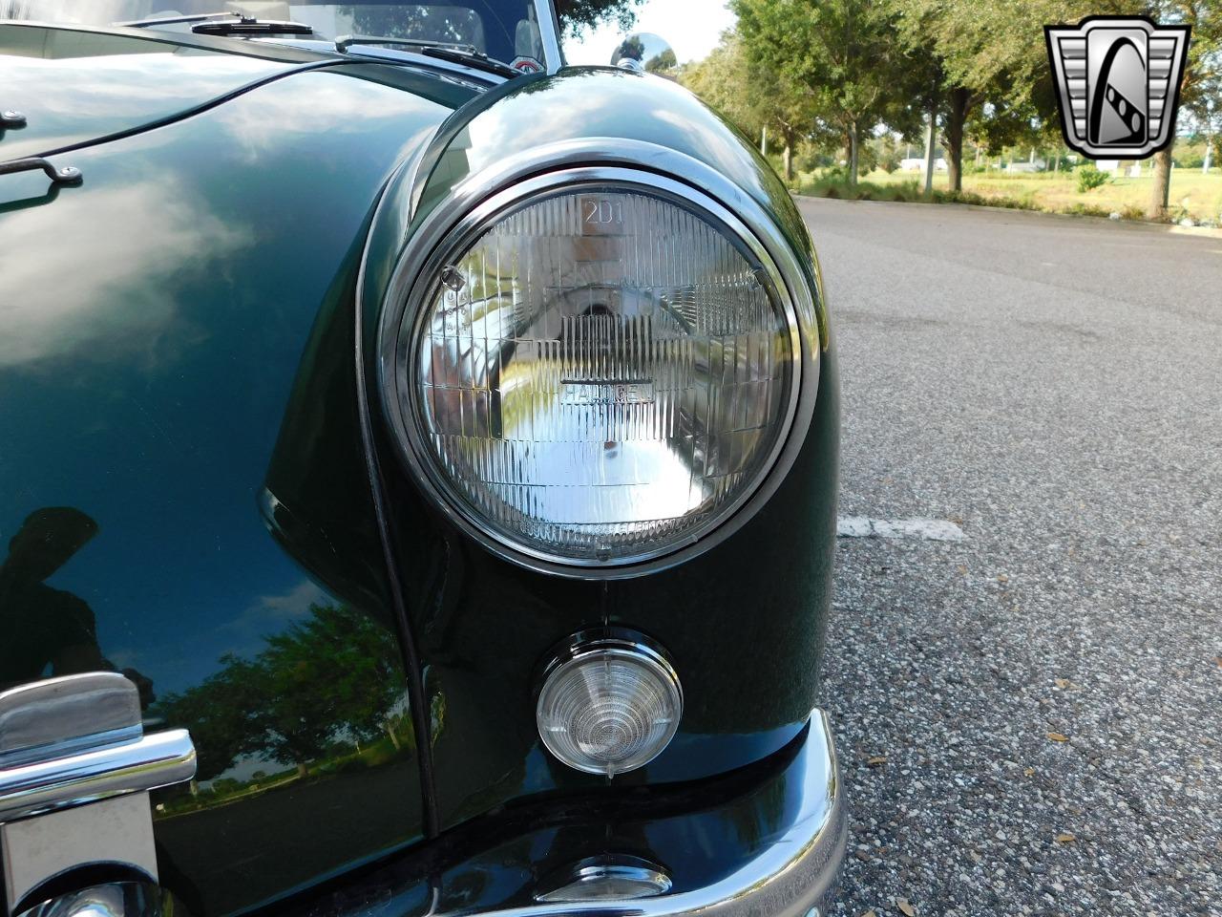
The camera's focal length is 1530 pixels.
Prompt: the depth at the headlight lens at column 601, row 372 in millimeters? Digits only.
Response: 661

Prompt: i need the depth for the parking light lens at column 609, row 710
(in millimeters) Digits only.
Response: 683

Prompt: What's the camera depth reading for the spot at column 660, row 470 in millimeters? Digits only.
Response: 669

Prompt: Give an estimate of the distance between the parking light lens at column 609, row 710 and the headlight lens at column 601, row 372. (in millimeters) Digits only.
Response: 151

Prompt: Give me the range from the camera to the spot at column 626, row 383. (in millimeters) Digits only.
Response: 663

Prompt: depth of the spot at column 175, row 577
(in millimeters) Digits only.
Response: 628

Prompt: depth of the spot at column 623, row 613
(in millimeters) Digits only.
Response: 690

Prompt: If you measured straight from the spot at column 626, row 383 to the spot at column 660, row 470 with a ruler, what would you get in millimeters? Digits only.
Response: 41

